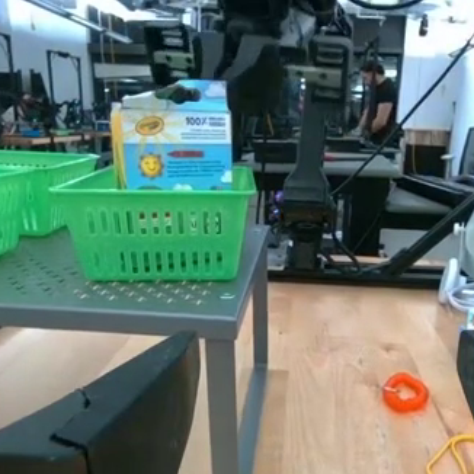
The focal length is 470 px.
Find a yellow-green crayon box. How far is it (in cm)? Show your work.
Pixel: (175, 134)
Edges: (114, 135), (230, 135)
Apparent size = 230 - 114 = 116 px
Real size ≈ 7.3 cm
Distance = focal length · real size / apparent size = 470 · 7.3 / 116 = 29.6 cm
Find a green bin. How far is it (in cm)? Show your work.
Pixel: (149, 234)
Edges: (67, 223), (244, 223)
Apparent size = 244 - 67 = 177 px
Real size ≈ 10.6 cm
Distance = focal length · real size / apparent size = 470 · 10.6 / 177 = 28.1 cm
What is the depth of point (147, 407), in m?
0.076
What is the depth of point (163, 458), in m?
0.084
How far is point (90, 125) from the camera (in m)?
4.554
